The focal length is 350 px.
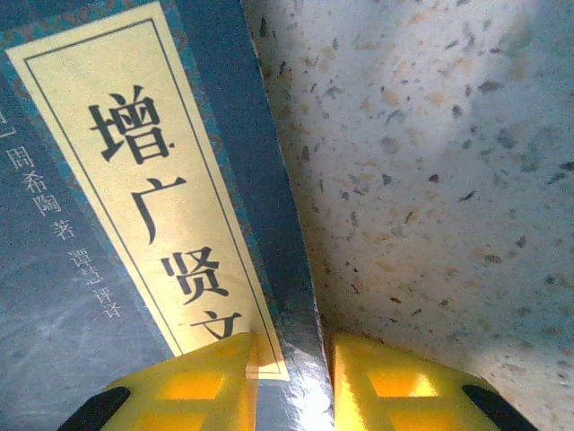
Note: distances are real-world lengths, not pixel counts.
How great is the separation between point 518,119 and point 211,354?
0.07m

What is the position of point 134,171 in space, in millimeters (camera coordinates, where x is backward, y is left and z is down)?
(-72, 31, -10)

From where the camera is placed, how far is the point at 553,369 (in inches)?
2.47

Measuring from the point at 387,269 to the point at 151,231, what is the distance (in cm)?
5.3

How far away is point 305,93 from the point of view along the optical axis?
7.0cm

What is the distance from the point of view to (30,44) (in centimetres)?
6.2

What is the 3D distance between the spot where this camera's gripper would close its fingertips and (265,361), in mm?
9

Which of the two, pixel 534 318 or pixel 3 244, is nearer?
pixel 534 318

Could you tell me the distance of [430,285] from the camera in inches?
2.80

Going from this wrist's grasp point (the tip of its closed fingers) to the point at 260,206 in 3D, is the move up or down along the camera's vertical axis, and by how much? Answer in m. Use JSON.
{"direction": "up", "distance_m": 0.037}

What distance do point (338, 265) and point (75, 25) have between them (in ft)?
0.23

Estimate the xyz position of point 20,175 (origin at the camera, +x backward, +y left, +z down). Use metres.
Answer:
(-0.074, 0.057, -0.009)

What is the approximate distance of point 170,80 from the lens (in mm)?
64

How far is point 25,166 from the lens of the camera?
7.3 cm

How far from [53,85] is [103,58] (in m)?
0.01

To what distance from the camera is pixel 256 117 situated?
2.65 inches

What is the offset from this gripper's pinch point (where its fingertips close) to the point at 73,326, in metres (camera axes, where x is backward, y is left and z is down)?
(-0.003, 0.061, -0.005)

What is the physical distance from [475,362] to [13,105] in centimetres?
10.5

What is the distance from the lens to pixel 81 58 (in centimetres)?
6.2

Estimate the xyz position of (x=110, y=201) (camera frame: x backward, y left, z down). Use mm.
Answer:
(-75, 38, -4)

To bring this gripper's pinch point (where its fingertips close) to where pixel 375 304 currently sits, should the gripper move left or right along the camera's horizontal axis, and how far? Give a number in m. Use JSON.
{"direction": "right", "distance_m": 0.019}

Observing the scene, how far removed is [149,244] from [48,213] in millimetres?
23

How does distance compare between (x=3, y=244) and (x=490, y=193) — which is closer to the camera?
(x=490, y=193)

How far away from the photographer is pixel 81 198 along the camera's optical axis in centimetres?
7.5
